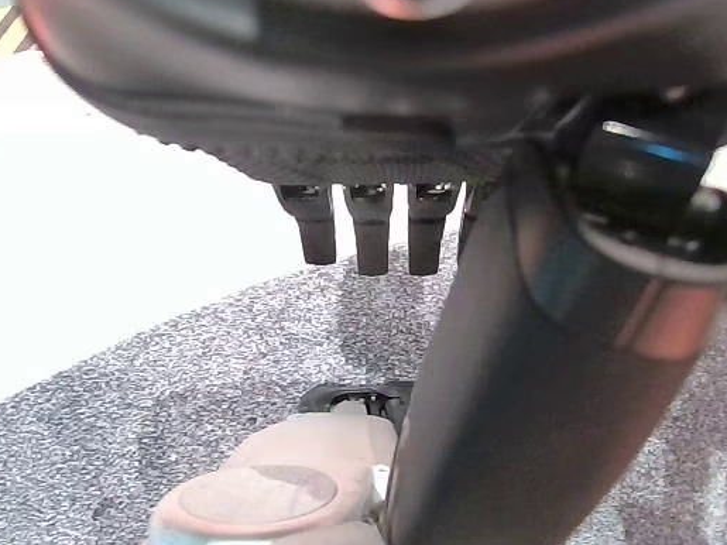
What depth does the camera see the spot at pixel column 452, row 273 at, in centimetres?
Close to 49cm.

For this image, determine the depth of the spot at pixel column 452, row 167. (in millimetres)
The spot at pixel column 452, row 167 sits about 67mm away.

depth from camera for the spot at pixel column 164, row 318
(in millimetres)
Roughly 470mm.

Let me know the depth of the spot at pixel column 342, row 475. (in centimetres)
19cm or so.

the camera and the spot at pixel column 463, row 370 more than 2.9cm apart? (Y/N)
Y.

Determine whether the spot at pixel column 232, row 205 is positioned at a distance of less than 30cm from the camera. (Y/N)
N.

